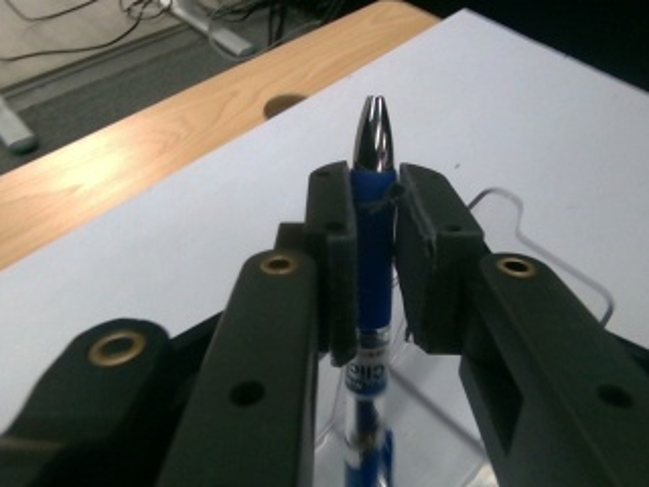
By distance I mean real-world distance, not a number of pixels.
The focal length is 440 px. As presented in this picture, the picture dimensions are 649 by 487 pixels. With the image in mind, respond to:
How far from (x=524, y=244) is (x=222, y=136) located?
0.243 meters

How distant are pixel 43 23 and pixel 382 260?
1986 millimetres

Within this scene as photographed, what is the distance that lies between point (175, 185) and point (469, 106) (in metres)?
0.250

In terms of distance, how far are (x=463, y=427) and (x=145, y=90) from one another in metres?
1.478

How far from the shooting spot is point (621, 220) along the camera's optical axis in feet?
0.983

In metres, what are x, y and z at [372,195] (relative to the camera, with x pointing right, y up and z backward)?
(0.011, 0.011, -0.101)

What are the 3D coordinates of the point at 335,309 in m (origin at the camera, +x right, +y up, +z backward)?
(0.002, -0.012, -0.083)

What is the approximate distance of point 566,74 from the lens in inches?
16.44

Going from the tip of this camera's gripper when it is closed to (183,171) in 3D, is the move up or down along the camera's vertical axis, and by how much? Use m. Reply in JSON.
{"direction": "up", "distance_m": 0.045}

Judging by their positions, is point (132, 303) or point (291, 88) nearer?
point (132, 303)

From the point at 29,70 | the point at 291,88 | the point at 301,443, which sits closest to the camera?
the point at 301,443

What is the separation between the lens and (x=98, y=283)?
0.249m

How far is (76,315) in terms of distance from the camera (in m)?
0.237

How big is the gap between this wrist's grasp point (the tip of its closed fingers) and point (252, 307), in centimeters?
4.7

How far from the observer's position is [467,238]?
0.080m

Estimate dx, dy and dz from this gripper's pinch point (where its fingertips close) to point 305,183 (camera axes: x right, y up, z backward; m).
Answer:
(-0.022, 0.037, -0.197)

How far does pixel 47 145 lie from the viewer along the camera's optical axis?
4.004ft

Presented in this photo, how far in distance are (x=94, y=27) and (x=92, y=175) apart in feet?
5.349

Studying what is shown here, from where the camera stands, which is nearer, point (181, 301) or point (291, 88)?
point (181, 301)

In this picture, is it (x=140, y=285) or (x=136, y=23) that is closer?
(x=140, y=285)

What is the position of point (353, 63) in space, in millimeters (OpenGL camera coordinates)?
(30, 181, -443)

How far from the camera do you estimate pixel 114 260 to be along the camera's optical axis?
0.259m

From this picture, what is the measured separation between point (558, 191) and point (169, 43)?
1.622 metres

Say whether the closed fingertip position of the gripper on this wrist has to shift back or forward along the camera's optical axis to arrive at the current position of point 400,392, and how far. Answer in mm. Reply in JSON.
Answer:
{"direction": "forward", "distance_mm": 112}

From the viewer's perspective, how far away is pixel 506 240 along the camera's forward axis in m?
0.283

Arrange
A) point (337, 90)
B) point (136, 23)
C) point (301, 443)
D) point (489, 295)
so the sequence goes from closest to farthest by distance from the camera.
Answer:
point (301, 443), point (489, 295), point (337, 90), point (136, 23)

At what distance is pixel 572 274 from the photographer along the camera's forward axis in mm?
268
